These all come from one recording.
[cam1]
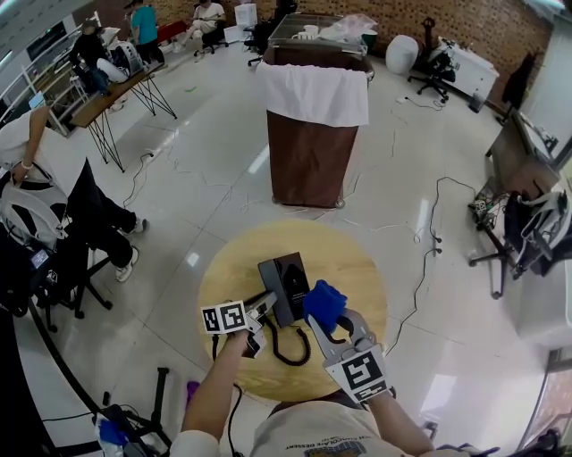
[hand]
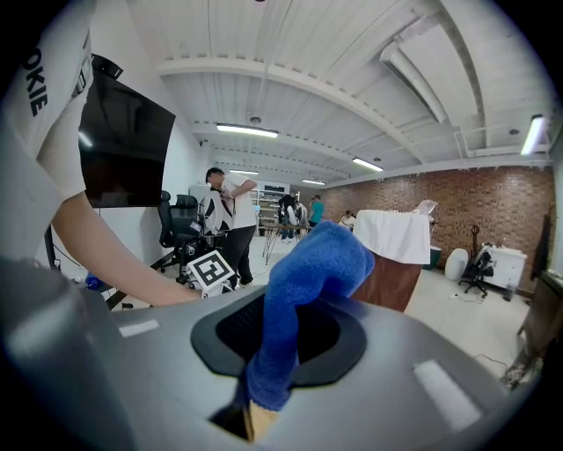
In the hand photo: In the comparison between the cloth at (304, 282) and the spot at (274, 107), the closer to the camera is the cloth at (304, 282).
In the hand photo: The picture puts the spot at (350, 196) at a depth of 16.8 ft.
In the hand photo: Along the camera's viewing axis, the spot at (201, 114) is 6.7 ft out.
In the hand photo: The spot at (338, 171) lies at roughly 15.8 ft from the camera.
